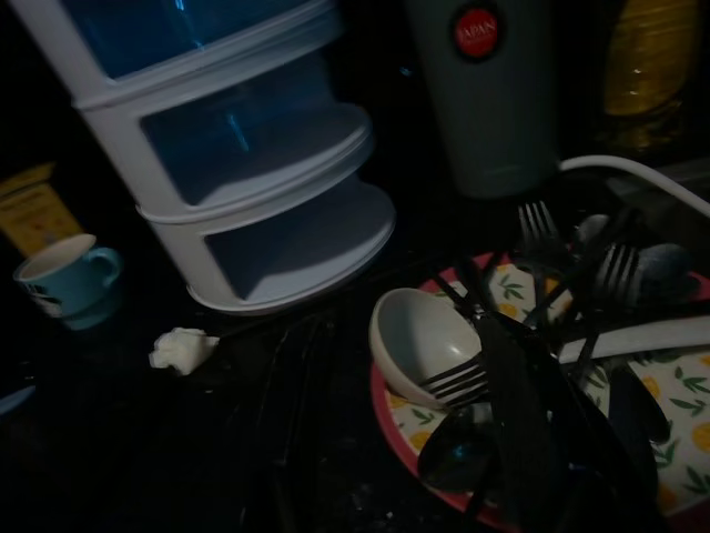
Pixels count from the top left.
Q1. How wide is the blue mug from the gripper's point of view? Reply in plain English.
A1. My estimate is 10.0 cm.

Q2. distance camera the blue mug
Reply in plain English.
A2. 45.0 cm.

